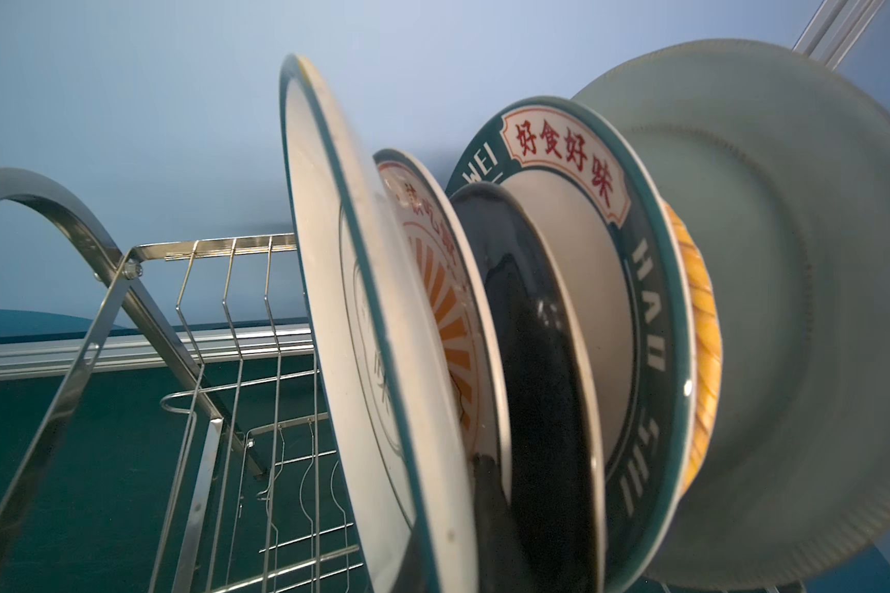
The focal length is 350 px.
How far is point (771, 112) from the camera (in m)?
0.119
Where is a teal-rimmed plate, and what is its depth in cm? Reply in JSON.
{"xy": [547, 148], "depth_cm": 14.6}
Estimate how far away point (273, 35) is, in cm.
29.6
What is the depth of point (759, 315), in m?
0.122
